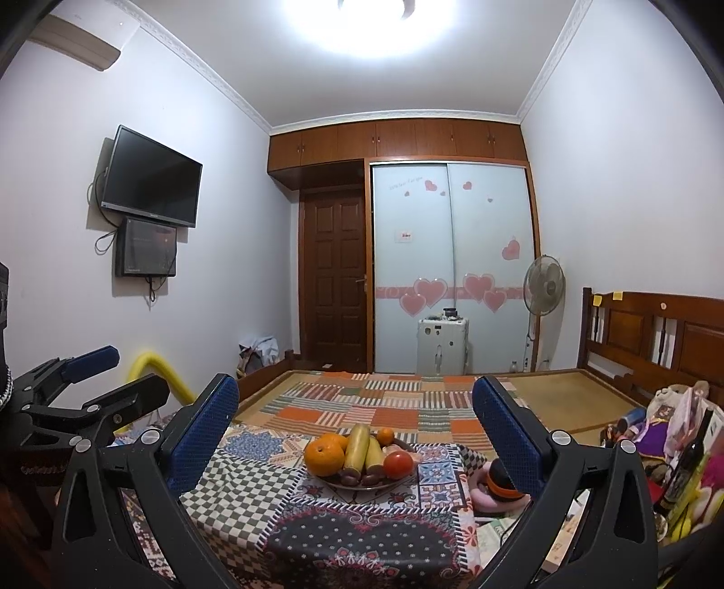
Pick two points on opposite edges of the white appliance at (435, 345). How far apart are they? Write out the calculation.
Physical span ≈ 36.7 cm
Edge pixels: (417, 345), (467, 347)
Apparent span = √((467 - 417)² + (347 - 345)²) = 50 px
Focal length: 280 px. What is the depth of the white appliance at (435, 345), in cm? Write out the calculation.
Distance from the camera = focal length × physical span / apparent span = 280 × 36.7 / 50 = 205.5 cm
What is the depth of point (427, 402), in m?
1.17
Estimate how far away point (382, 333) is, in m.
2.42
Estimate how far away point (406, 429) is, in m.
0.94
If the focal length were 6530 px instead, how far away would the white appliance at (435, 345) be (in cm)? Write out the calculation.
Distance from the camera = focal length × physical span / apparent span = 6530 × 36.7 / 50 = 4793.0 cm
